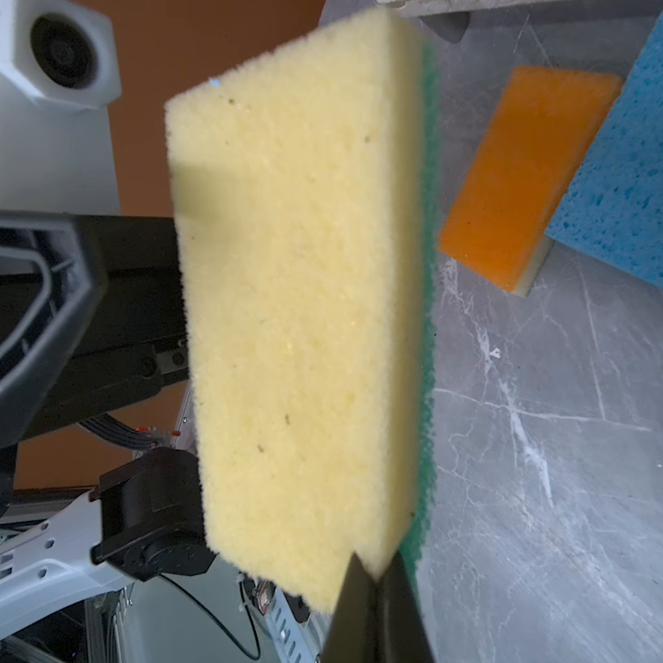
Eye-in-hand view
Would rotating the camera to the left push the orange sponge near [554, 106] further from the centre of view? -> Yes
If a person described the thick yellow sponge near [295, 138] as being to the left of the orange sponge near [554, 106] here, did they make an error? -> No
